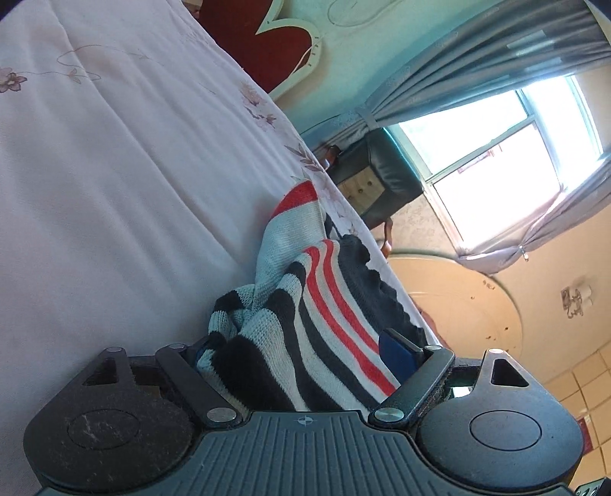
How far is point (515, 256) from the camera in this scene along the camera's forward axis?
1466 mm

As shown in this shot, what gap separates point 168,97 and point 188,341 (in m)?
0.184

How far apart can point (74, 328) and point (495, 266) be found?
1.952 metres

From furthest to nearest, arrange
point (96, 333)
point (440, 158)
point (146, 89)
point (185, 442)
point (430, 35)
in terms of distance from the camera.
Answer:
point (440, 158)
point (430, 35)
point (146, 89)
point (96, 333)
point (185, 442)

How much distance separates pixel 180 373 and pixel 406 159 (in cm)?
155.8

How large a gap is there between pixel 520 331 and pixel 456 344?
579mm

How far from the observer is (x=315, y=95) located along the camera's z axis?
136.3 centimetres

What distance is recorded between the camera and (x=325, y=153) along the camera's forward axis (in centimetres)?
132.2

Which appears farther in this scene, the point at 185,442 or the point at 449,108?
the point at 449,108

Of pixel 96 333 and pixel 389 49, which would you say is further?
pixel 389 49

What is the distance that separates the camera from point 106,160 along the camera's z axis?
0.113 meters

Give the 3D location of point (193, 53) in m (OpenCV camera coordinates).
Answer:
(-0.130, -0.245, 0.244)

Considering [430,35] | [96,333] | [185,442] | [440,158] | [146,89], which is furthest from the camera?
[440,158]

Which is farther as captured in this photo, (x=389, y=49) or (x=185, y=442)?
(x=389, y=49)

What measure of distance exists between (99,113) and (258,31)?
1581mm

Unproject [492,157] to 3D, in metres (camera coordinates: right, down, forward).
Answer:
(1.113, -0.647, 1.358)

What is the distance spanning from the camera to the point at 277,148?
0.983 feet

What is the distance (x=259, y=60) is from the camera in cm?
124.6

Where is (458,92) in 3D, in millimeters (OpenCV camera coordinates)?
(771, -875, 1100)

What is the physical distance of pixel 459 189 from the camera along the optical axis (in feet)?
4.959

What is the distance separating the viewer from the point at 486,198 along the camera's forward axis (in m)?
1.486

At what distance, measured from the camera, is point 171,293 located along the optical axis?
118 mm

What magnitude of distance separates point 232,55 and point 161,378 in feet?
5.611
